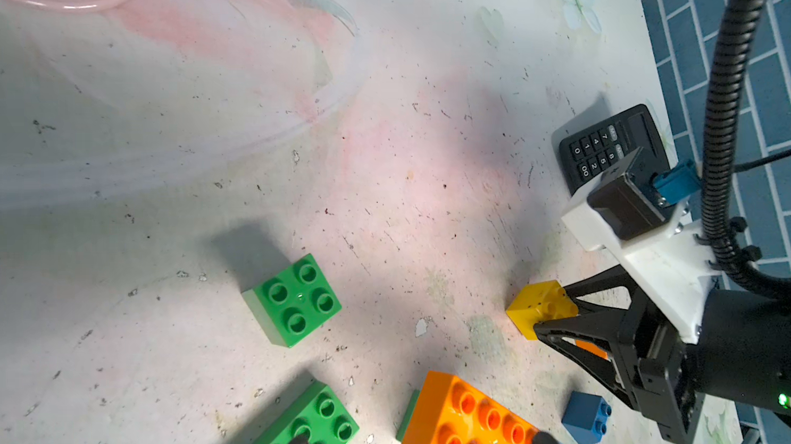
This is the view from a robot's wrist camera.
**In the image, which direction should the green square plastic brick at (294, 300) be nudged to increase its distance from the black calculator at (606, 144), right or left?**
left

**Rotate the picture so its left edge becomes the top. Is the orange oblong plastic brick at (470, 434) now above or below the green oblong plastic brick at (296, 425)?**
below

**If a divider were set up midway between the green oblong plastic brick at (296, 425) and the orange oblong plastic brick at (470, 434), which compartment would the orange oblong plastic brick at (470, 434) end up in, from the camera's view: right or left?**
right

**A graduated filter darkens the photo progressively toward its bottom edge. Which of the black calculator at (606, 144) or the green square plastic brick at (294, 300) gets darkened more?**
the green square plastic brick

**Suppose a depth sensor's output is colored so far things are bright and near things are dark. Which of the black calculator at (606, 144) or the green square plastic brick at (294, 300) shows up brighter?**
the black calculator

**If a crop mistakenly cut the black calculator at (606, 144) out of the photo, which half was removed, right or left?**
right

